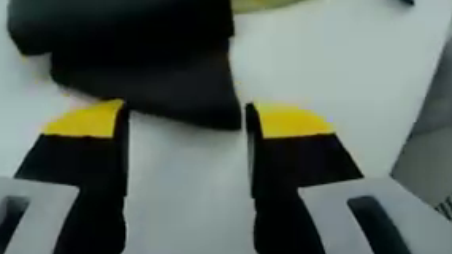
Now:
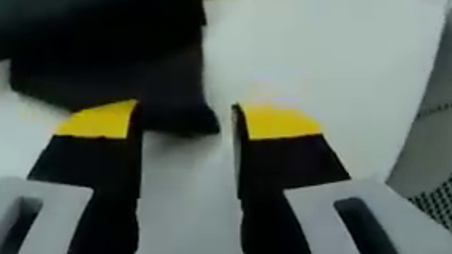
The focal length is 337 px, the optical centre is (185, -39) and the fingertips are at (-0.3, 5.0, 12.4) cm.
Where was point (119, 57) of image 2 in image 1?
[156, 59]
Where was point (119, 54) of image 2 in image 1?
[156, 56]
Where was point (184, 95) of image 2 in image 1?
[211, 96]
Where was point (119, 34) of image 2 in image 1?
[159, 37]
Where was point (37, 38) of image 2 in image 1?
[77, 38]
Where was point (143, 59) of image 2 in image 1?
[177, 62]
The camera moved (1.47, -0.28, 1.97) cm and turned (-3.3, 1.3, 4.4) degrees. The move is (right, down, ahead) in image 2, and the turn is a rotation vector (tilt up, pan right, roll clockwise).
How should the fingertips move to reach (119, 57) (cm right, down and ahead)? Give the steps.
Same point in image 1: (156, 59)
Lens distortion: small
With the camera's turn undone = (156, 59) rotated by (3.3, -1.3, -4.4) degrees = (156, 41)
Disparity in x = 156 - 119 = 37 px
Pixels from centre = 156 - 185 = -29 px
Depth = (focal length * move right - pixels from centre * move ahead) / disparity = (337 * 1.47 - (-29) * 1.97) / 37 = (495.39 - (-57.13)) / 37 = 552.52 / 37 = 14.9 cm
Right of the camera: about -3.0 cm
Down from the camera: about 4.5 cm
Offset = (right, down, depth) - fingertips = (-3.0, 4.5, 14.9) - (-0.3, 5.0, 12.4) = (-2.7, -0.5, 2.5) cm
Would closing now pinch that exact spot? no
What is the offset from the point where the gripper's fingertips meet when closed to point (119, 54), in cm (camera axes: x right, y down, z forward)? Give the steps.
Same point in image 1: (156, 56)
Lens distortion: small
With the camera's turn undone = (156, 56) rotated by (3.3, -1.3, -4.4) degrees = (155, 38)
Disparity in x = 155 - 119 = 36 px
Pixels from centre = 155 - 185 = -30 px
Depth = (focal length * move right - pixels from centre * move ahead) / disparity = (337 * 1.47 - (-30) * 1.97) / 36 = (495.39 - (-59.1)) / 36 = 554.49 / 36 = 15.4 cm
Right of the camera: about -3.1 cm
Down from the camera: about 4.5 cm
Offset = (right, down, depth) - fingertips = (-3.1, 4.5, 15.4) - (-0.3, 5.0, 12.4) = (-2.8, -0.5, 3.0) cm
Would closing now pinch that exact spot? no
